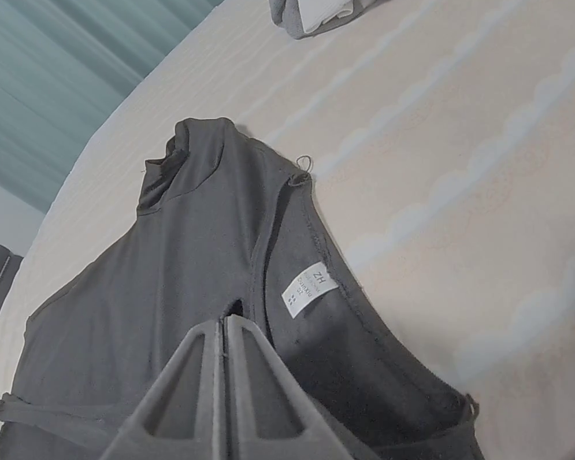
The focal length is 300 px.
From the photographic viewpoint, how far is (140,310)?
0.859 ft

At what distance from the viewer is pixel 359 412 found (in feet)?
0.417

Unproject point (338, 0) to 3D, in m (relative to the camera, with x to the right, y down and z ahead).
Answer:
(0.069, -0.242, 0.271)

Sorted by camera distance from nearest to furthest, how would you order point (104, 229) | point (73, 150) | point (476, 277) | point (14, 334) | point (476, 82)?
point (476, 277), point (476, 82), point (104, 229), point (14, 334), point (73, 150)

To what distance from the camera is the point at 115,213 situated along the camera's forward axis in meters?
0.454

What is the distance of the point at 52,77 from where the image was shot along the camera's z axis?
123.5 cm

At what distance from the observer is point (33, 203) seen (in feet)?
6.409

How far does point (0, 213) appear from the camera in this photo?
1722 mm

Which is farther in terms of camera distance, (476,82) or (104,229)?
(104,229)

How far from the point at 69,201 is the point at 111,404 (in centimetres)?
80.2

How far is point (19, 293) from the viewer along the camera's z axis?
0.654 m

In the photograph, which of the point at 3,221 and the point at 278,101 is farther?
the point at 3,221

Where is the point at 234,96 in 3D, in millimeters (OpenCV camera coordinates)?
(-69, -184, 384)

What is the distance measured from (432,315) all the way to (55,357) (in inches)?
17.10

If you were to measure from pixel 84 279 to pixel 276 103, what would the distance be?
0.366 m

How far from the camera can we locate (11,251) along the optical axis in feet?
5.785

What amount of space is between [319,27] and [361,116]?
0.581ft

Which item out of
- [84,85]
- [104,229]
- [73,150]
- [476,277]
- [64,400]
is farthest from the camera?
[73,150]

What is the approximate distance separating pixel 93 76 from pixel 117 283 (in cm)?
161.3

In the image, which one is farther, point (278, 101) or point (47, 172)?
point (47, 172)

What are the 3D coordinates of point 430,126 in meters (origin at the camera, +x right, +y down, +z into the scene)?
(0.096, -0.062, 0.184)

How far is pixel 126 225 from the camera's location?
39.8 cm

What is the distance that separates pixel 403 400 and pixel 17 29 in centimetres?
202.8
